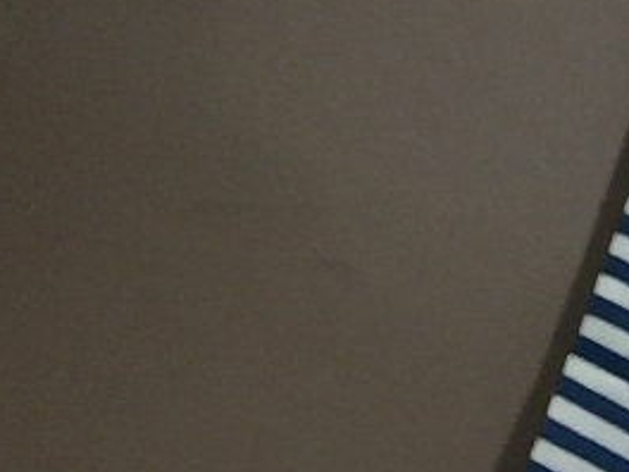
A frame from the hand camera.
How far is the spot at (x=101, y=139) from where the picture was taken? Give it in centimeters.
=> 17.6
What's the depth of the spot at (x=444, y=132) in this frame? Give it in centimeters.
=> 17.1
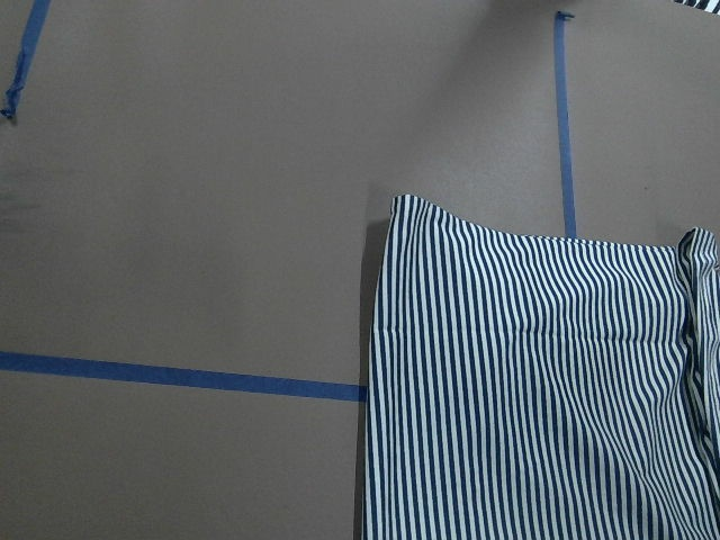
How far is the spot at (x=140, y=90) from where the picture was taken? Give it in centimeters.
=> 35.6
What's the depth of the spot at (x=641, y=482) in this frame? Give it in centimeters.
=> 34.4
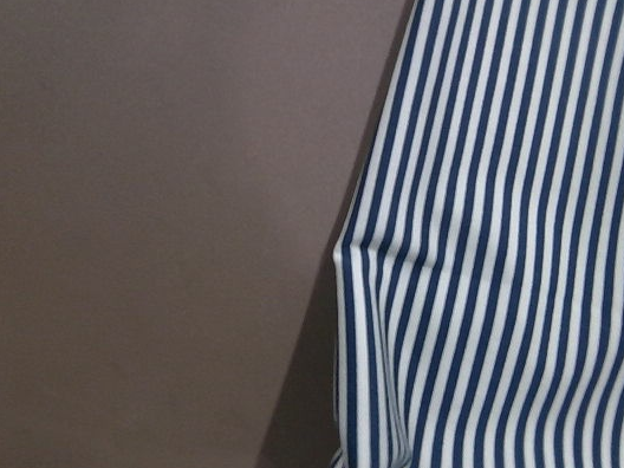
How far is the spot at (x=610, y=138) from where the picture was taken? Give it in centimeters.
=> 20.0
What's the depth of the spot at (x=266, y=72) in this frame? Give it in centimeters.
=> 18.8
